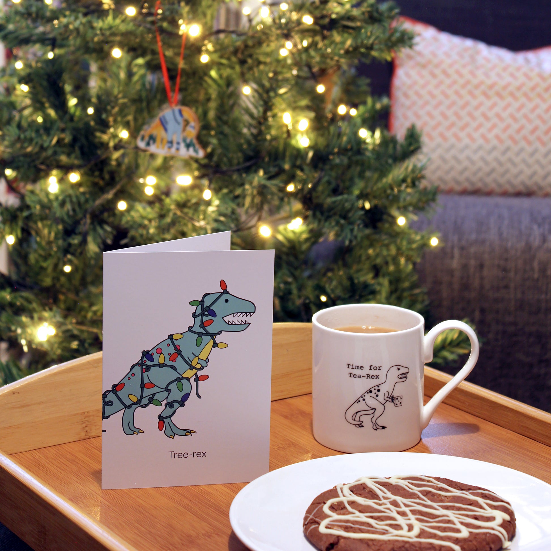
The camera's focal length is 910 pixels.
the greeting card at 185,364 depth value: 56.5 cm
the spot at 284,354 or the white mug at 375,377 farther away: The spot at 284,354
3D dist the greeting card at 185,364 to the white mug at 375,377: 12.7 cm
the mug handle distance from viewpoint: 63.5 cm
